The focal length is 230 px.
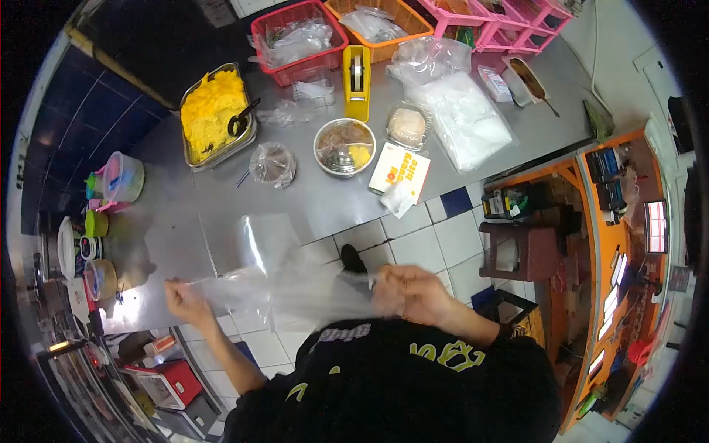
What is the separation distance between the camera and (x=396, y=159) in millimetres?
466

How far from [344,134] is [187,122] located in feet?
1.387

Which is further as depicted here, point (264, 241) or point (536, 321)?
point (536, 321)

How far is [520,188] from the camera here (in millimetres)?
1099

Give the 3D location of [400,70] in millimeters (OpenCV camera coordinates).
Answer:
(116, -391, 495)

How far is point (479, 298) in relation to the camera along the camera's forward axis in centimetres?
132.5

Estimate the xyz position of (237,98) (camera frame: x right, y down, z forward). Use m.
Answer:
(-0.285, -0.295, 0.438)

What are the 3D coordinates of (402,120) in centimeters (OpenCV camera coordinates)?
(10.4, -22.4, 46.9)

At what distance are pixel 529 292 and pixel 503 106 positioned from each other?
4.740 ft

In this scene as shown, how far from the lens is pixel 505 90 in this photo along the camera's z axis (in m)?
0.502

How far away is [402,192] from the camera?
1.508 feet

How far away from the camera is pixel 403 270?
265 millimetres

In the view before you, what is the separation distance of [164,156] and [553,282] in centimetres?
208.6

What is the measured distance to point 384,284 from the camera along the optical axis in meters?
0.249

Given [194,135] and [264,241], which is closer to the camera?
[264,241]

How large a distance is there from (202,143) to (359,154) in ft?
1.400

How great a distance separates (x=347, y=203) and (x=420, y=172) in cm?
18.2

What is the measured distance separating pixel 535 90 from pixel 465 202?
0.954 m

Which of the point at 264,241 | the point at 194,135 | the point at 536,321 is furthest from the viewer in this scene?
the point at 536,321

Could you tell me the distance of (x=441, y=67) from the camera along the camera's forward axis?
47.5 centimetres

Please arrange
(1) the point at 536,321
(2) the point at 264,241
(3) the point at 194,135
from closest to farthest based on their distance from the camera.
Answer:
(2) the point at 264,241, (3) the point at 194,135, (1) the point at 536,321

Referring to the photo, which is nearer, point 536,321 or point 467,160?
point 467,160

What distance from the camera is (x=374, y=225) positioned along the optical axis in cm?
134.0
